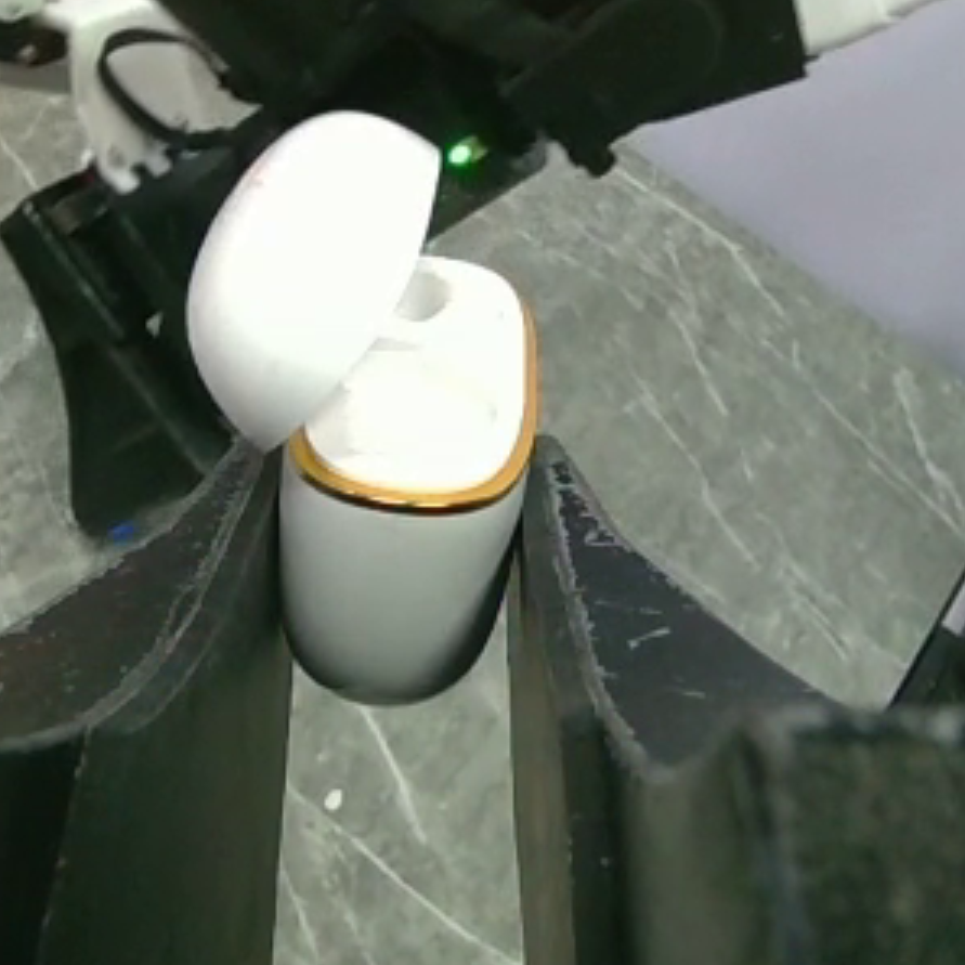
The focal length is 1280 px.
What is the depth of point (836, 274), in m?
0.855
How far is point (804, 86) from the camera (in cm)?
82.6
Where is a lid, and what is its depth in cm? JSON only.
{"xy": [316, 242], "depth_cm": 12.2}
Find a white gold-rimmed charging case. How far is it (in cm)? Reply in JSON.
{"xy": [352, 349], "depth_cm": 11.8}
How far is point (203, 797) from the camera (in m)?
0.082
